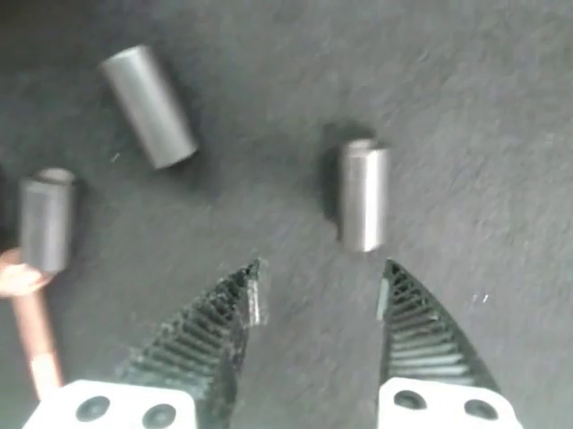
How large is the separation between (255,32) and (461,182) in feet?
0.291

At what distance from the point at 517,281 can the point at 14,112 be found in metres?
0.197

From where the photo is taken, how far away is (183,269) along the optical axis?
16.2 centimetres

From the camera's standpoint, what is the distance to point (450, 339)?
0.306ft

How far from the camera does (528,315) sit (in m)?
0.167

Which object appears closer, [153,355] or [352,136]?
[153,355]

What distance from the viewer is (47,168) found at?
148mm

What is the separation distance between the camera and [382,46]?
13.2 centimetres

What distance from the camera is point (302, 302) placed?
16.7 centimetres

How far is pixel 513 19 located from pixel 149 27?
4.56 inches

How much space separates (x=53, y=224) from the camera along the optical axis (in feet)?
0.463

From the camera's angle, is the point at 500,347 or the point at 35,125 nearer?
the point at 35,125

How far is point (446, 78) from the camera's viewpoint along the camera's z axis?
0.442 feet

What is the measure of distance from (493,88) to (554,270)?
77mm

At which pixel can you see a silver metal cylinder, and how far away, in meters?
[363,196], 0.135 meters

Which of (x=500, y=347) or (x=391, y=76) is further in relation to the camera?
(x=500, y=347)

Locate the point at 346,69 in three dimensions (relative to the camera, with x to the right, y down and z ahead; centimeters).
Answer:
(2.1, -4.6, 13.5)

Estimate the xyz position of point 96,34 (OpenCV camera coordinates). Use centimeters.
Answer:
(-6.0, -5.7, 13.2)
